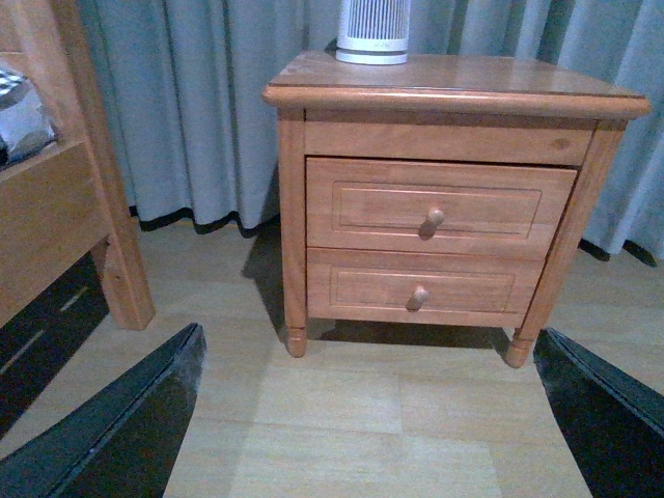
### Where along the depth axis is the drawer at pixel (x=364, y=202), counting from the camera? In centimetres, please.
57.1 centimetres

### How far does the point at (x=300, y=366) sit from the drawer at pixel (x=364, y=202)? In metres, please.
0.333 metres

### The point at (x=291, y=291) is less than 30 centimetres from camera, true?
no

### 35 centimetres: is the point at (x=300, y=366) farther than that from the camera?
yes

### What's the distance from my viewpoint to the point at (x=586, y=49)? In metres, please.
0.795 metres

